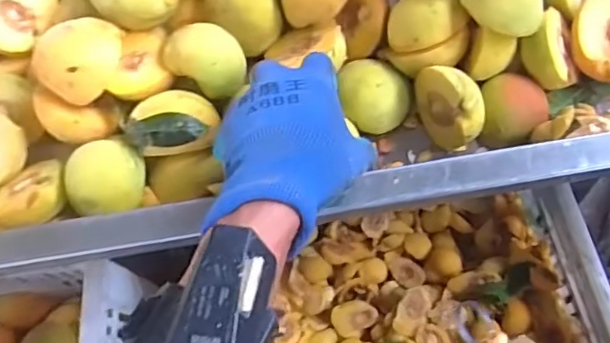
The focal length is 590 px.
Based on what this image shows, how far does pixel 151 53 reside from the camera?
1.557 ft

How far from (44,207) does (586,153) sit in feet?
1.25

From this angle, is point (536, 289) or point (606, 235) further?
point (606, 235)

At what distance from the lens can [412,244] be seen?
66.3 cm

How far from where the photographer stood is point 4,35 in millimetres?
506

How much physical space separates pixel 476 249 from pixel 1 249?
1.513 feet

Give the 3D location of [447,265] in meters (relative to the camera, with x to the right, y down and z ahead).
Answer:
(0.163, 0.106, 0.648)

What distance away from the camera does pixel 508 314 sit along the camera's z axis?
0.58 m

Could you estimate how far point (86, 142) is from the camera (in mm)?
465

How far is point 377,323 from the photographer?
63.0 cm

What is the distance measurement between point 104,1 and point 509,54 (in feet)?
0.99

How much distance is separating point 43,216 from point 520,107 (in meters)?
0.36

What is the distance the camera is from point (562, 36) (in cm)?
44.1

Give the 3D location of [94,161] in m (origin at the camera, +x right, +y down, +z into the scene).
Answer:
(-0.142, -0.006, 0.434)

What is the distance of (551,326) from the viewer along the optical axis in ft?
1.90

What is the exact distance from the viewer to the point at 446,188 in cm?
38.6

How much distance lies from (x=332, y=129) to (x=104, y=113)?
201mm

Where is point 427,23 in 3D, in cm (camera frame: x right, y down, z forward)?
(9.0, -10.6, 41.8)

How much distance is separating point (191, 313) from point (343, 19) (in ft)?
1.02
